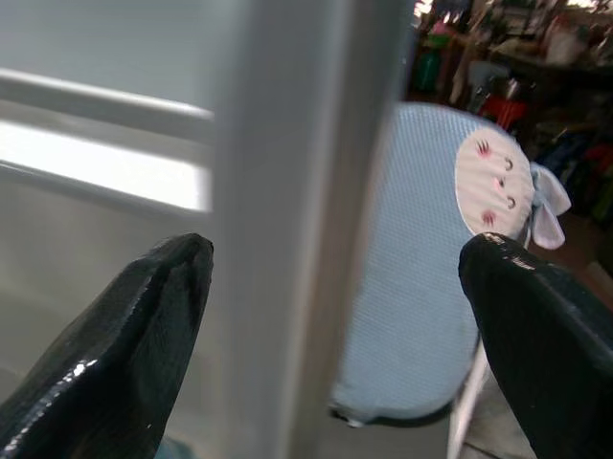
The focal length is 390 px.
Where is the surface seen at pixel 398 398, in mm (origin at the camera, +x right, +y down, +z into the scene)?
(127, 234, 527)

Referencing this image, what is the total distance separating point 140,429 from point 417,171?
54.0 cm

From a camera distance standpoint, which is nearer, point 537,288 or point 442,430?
point 537,288

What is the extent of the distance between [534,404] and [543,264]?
0.089ft

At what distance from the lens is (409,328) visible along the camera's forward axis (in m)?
0.542

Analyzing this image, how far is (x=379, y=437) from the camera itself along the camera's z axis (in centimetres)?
52.8

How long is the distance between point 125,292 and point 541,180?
587mm

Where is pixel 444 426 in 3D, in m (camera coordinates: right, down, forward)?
(0.199, 0.287, 0.552)

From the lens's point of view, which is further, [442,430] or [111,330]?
[442,430]

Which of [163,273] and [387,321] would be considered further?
[387,321]

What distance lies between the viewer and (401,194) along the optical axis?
1.849 feet

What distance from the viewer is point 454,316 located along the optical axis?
21.27 inches

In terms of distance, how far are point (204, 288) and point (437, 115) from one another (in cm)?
53.6

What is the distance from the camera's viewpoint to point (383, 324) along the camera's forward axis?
0.549 m

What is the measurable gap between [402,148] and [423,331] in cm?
26.3

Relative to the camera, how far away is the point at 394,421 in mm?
549

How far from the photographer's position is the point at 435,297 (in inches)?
21.45

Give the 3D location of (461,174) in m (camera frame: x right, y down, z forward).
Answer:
(0.219, -0.074, 0.544)

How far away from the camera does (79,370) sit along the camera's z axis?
56 millimetres

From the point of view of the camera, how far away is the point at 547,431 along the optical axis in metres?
0.070

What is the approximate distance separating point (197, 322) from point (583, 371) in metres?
0.079
